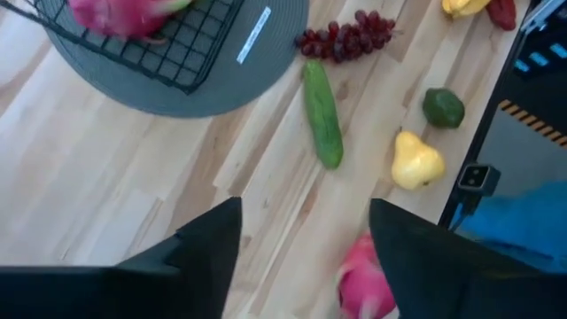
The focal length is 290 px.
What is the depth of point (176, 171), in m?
0.394
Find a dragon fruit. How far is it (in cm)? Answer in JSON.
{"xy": [128, 19], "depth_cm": 32.0}
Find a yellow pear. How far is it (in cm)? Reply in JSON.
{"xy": [418, 167], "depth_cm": 40.4}
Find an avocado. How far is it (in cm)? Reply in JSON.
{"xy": [444, 106], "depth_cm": 44.1}
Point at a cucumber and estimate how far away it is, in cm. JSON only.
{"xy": [320, 98], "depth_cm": 40.9}
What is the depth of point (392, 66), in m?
0.472
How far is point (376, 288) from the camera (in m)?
0.365
